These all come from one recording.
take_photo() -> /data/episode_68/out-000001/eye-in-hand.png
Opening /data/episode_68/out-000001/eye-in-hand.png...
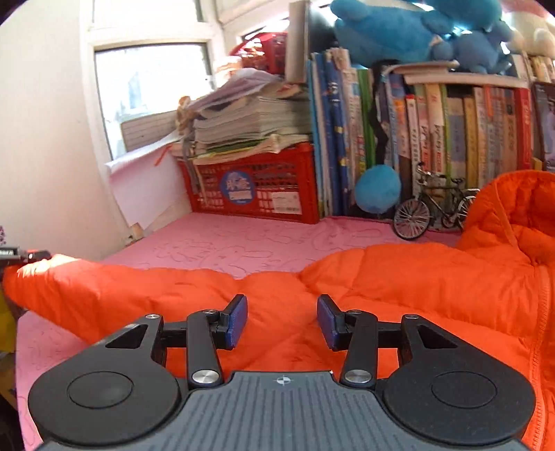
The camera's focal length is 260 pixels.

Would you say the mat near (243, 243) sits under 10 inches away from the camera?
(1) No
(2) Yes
1
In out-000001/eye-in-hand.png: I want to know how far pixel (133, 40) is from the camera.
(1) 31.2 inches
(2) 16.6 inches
2
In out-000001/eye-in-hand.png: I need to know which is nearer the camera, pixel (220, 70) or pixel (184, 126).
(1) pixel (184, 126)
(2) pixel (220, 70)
2
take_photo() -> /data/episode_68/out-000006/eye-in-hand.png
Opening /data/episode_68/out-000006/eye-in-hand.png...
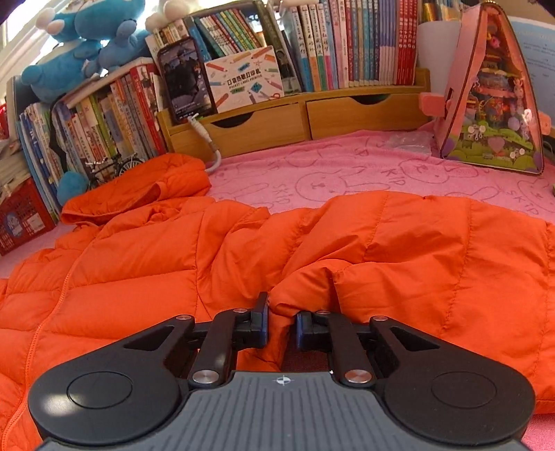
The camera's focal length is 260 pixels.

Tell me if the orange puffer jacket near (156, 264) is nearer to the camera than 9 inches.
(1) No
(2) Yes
2
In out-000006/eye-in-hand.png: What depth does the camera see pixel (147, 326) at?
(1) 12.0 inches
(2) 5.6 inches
2
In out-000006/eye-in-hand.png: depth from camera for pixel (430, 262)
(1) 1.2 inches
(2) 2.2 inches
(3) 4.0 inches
3
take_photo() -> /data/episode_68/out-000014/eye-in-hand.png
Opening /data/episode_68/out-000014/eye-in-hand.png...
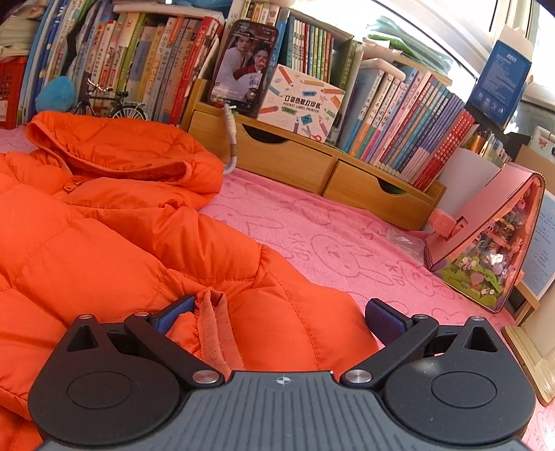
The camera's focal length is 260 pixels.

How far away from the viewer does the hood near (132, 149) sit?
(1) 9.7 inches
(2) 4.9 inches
1
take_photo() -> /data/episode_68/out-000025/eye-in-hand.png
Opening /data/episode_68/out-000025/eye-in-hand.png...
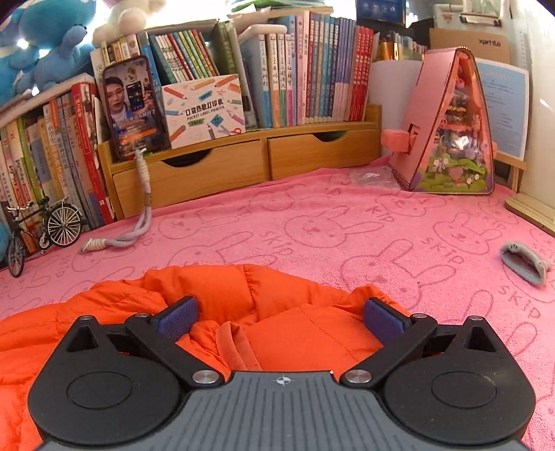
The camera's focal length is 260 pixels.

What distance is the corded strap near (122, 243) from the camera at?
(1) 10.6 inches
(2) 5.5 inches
1
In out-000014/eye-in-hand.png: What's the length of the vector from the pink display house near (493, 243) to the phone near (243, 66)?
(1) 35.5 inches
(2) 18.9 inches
2
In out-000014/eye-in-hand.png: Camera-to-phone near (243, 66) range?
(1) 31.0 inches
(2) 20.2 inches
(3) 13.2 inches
3
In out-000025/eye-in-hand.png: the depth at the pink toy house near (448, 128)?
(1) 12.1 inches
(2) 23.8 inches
1
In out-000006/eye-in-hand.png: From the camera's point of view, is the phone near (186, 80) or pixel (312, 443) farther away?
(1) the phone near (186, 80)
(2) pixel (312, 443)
1
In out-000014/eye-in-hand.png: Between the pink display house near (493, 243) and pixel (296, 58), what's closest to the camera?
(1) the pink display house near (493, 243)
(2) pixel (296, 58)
1
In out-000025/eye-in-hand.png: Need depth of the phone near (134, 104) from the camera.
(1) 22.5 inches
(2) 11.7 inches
2
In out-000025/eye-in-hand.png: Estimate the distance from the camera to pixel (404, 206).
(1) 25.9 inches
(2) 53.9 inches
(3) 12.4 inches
3
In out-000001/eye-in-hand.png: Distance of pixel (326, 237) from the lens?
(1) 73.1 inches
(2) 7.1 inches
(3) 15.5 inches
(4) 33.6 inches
3
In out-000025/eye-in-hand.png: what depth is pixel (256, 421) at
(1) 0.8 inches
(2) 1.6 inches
2
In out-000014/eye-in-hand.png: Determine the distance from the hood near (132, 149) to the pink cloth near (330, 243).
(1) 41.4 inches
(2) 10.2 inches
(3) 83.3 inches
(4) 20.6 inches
2
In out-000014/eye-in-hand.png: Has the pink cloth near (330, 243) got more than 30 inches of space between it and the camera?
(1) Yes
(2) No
2
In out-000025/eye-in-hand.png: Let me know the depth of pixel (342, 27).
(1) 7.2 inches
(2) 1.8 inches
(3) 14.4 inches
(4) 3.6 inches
3
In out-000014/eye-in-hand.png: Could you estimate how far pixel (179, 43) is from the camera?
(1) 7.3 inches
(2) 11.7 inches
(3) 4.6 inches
2
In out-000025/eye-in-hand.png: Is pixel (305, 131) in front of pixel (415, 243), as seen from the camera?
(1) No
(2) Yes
1
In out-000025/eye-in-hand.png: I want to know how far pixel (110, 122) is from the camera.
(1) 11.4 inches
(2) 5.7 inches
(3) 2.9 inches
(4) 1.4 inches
1
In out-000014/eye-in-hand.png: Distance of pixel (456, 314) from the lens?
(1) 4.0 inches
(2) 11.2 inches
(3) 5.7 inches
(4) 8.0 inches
2
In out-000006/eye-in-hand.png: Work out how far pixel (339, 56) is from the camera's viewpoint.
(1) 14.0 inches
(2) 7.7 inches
1
